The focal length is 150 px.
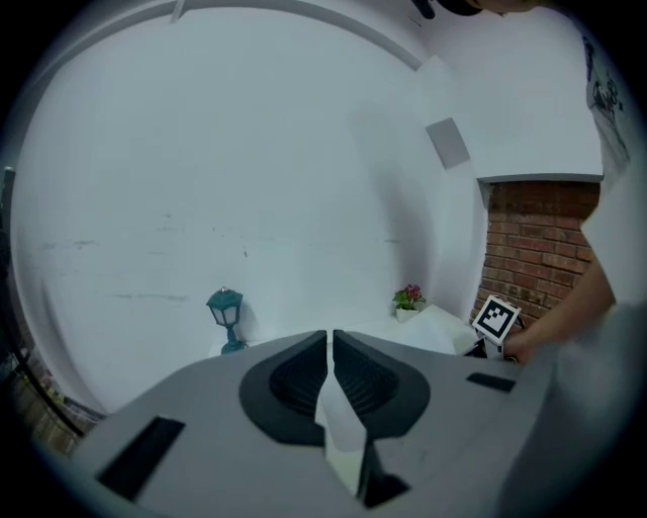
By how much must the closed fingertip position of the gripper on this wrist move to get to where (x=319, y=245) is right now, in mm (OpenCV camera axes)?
(-25, -87, 314)

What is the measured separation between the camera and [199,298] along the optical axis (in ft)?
1.04

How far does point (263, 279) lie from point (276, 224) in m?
0.15

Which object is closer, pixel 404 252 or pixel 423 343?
pixel 423 343

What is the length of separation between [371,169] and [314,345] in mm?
526

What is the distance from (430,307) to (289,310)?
1.615 feet

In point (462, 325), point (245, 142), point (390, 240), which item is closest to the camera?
point (245, 142)

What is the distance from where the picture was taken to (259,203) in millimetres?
346

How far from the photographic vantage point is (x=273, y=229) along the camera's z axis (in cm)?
36.9

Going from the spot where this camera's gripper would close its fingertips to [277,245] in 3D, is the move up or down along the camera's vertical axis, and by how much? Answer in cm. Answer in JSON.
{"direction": "up", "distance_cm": 8.5}

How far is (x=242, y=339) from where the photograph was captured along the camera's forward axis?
0.37m

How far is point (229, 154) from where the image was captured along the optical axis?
0.30m

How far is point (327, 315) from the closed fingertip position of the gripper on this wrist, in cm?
37.9

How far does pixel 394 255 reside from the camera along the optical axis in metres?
0.54

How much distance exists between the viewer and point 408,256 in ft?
1.89

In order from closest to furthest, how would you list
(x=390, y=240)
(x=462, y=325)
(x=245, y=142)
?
(x=245, y=142)
(x=462, y=325)
(x=390, y=240)

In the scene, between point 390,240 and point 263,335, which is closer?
point 263,335

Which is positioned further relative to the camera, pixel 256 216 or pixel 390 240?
pixel 390 240

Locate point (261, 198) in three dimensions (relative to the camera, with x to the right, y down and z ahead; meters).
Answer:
(-0.160, -0.145, 0.346)

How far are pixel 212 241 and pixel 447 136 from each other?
0.99 meters

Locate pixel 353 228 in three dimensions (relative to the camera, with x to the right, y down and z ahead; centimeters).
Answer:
(8.3, -9.0, 45.7)

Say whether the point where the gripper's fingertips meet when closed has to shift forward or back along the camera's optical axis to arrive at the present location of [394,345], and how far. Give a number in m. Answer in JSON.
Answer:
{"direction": "back", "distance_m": 0.030}

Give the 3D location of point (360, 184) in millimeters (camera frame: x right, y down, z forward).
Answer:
(107, -228, 445)

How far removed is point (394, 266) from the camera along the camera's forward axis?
0.55 m

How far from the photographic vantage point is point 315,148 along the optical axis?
1.229 ft

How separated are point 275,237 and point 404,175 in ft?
1.73

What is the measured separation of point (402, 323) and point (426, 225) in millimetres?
430
